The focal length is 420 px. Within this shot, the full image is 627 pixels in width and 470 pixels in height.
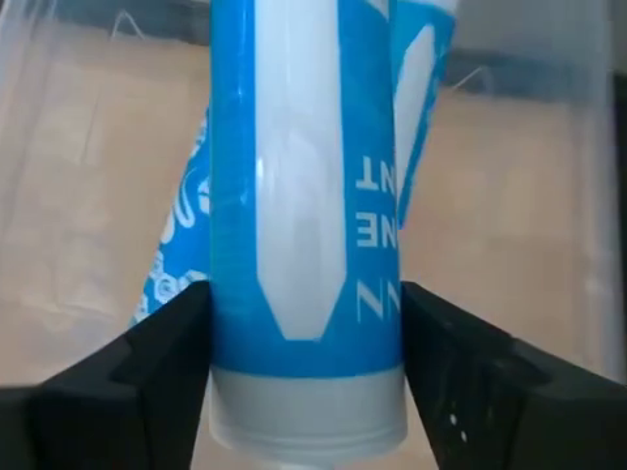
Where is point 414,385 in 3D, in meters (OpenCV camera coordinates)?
(0.023, 0.034, 0.098)

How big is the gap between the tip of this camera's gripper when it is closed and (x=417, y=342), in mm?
28

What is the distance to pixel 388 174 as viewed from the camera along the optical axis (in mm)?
92

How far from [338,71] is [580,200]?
268mm

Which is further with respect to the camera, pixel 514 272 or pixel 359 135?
pixel 514 272

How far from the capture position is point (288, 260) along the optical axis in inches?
3.06

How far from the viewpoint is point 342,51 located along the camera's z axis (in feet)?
0.281

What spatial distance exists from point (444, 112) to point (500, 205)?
72 mm

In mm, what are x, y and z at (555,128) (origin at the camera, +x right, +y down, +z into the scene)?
(162, -72, 301)

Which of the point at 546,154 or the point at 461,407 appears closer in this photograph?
the point at 461,407

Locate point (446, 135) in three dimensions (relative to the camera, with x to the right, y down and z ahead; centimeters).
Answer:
(8.7, -6.7, 29.2)

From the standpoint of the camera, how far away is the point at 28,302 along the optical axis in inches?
9.10

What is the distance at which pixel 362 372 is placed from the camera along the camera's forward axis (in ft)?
0.267

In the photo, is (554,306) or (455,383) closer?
(455,383)

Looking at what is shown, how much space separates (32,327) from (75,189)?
85mm

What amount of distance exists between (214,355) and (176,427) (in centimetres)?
2.0

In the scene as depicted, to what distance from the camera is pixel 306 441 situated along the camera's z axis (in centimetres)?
7.9

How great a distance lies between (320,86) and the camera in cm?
8.3

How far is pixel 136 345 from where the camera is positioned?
6.6 centimetres

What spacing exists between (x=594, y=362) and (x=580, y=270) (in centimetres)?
5.5

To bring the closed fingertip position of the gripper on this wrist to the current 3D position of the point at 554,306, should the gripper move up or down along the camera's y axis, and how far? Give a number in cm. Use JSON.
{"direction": "down", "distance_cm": 2.5}

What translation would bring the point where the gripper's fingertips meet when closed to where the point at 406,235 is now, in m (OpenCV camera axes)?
(0.058, -0.018, 0.165)

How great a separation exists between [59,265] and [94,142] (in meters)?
0.080

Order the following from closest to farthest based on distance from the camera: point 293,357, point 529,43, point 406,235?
point 293,357 < point 406,235 < point 529,43

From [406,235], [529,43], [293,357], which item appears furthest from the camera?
[529,43]

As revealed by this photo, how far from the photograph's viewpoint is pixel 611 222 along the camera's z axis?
0.287 m

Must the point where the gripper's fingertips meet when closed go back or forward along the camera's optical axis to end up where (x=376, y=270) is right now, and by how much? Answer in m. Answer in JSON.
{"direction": "back", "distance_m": 0.025}
